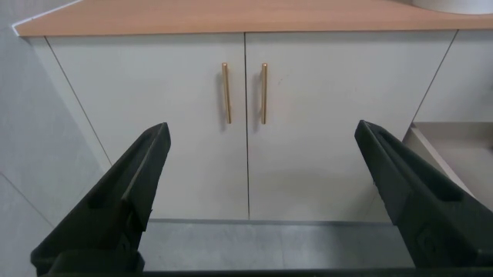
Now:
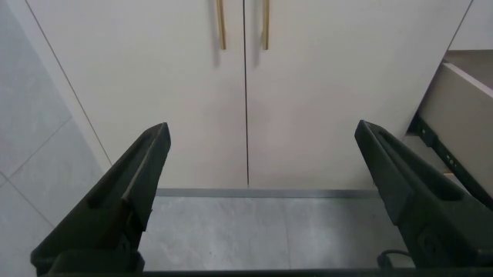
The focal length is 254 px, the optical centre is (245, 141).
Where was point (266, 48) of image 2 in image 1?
[264, 123]
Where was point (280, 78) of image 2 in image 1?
[275, 139]
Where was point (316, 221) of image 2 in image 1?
[308, 247]
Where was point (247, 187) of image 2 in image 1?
[248, 218]
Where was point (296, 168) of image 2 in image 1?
[290, 204]
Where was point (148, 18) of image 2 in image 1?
[167, 99]
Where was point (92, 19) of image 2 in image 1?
[122, 99]
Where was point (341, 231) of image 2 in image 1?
[330, 256]
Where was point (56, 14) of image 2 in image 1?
[93, 96]
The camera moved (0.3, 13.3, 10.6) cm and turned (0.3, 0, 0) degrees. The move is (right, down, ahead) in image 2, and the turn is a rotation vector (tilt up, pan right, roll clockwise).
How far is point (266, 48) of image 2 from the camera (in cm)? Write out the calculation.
Match in image 1: (264, 123)
Lens distortion: small
Corrected for the turn = (264, 123) rotated by (-0.3, 0, 0) degrees = (264, 124)
Parallax in y = 124 - 48 = 76 px
Pixels from centre = 124 - 141 = -17 px
Depth = (focal length * move down - pixels from centre * move ahead) / parallax = (254 * 13.3 - (-17) * 10.6) / 76 = (3378.2 - (-180.2)) / 76 = 3558.4 / 76 = 46.8 cm
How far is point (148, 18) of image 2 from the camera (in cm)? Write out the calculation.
Match in image 1: (167, 99)
Lens distortion: small
Corrected for the turn = (167, 99) rotated by (-0.3, 0, 0) degrees = (167, 100)
Parallax in y = 100 - 18 = 82 px
Pixels from centre = 100 - 141 = -41 px
Depth = (focal length * move down - pixels from centre * move ahead) / parallax = (254 * 13.3 - (-41) * 10.6) / 82 = (3378.2 - (-434.6)) / 82 = 3812.8 / 82 = 46.5 cm
